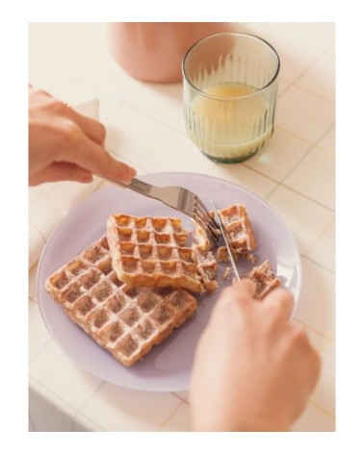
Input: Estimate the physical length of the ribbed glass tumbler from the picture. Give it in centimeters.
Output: About 10.9 centimeters
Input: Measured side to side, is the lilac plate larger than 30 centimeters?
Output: No
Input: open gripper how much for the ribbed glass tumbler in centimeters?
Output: About 7.7 centimeters
